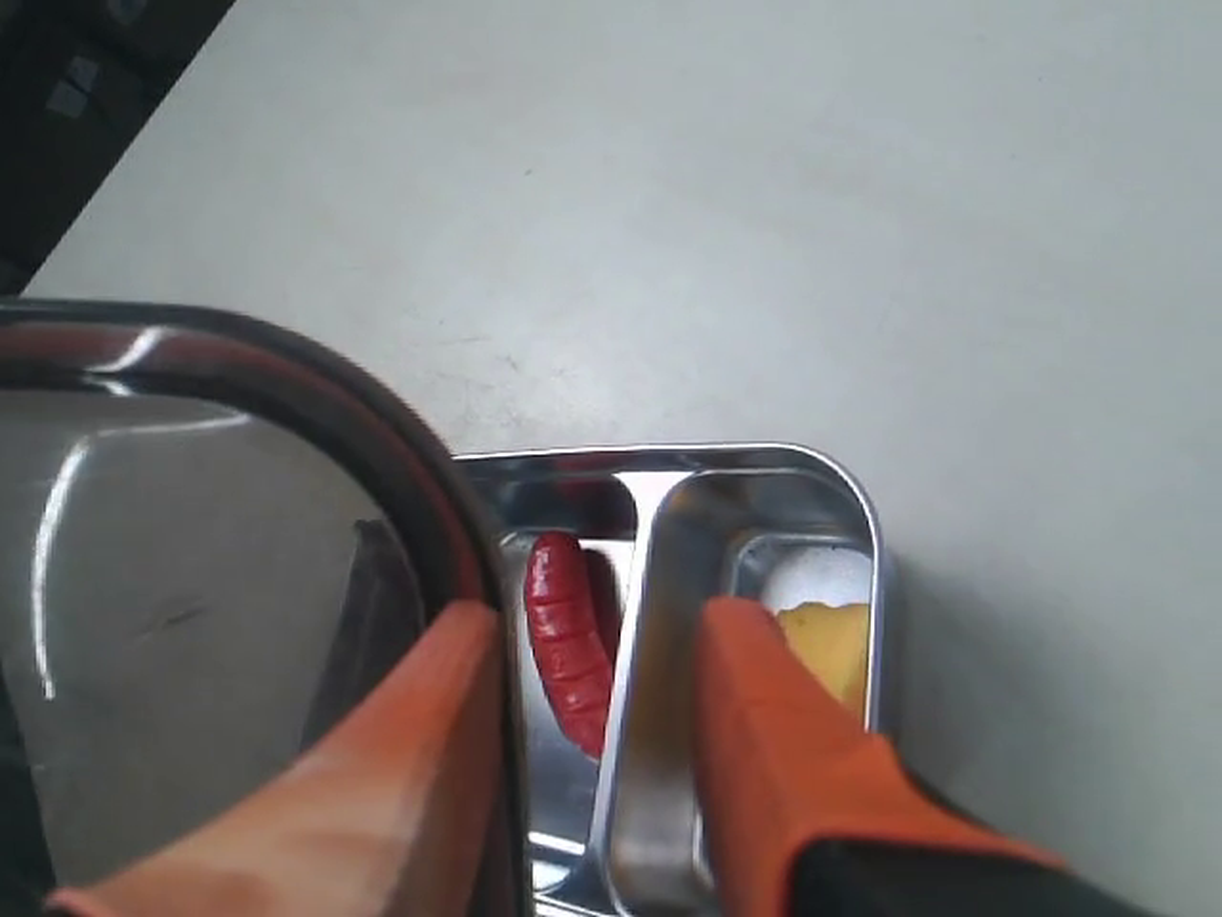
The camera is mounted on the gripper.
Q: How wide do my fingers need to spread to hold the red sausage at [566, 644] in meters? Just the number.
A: 0.027
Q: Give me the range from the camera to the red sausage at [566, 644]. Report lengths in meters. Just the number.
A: 0.363
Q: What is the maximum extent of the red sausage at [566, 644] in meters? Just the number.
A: 0.090
